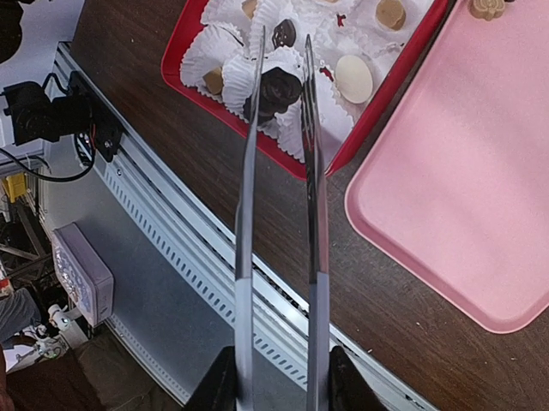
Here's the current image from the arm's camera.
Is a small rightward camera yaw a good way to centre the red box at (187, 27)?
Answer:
No
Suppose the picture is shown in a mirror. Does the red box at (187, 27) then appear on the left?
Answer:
No
